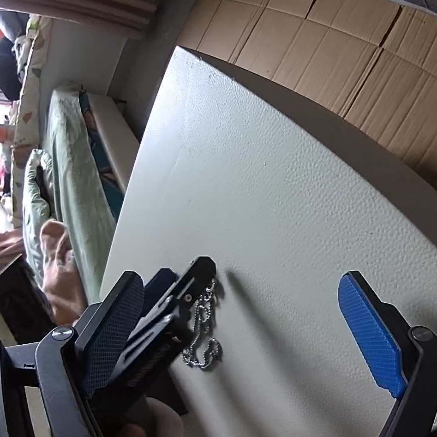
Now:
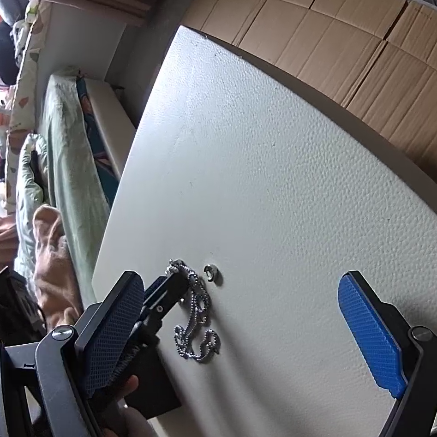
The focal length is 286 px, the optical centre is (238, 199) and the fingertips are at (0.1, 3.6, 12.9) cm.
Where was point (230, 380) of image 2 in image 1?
[233, 384]
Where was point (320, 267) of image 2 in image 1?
[311, 277]
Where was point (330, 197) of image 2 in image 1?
[317, 213]
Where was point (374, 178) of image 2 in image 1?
[357, 194]
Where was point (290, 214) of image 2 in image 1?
[281, 229]
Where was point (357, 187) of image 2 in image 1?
[342, 203]
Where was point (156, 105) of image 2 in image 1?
[155, 124]
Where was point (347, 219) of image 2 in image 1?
[333, 233]
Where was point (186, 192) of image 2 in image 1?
[187, 208]
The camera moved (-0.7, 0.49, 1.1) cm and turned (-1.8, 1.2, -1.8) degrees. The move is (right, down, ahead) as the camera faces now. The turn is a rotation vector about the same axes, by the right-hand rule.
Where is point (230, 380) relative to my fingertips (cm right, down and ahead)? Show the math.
In image 1: (233, 384)
Lens distortion: too large to triangulate
Depth: about 19.3 cm
Right of the camera: about -0.7 cm
Down from the camera: about 14.2 cm
From the fingertips = (right, down, depth) - fingertips = (-0.7, 14.2, 19.3) - (0.1, 3.6, 12.9) = (-0.8, 10.6, 6.4) cm
Between the fingers? no
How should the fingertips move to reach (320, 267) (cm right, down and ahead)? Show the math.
In image 1: (311, 277)
Lens distortion: small
Without the rotation = (311, 277) rotated by (1.8, -1.2, 1.8) degrees = (302, 269)
Parallax in x = 302 - 320 = -18 px
Pixels from centre = 302 - 238 = 64 px
Depth = (focal length * move right - pixels from centre * move ahead) / parallax = (286 * (-0.7) - 64 * 1.1) / (-18) = (-200.2 - 70.4) / (-18) = -270.6 / (-18) = 15.0 cm
Right of the camera: about 4.5 cm
Down from the camera: about 3.7 cm
From the fingertips = (right, down, depth) - fingertips = (4.5, 3.7, 15.0) - (0.1, 3.6, 12.9) = (4.4, 0.1, 2.1) cm
Between the fingers? no
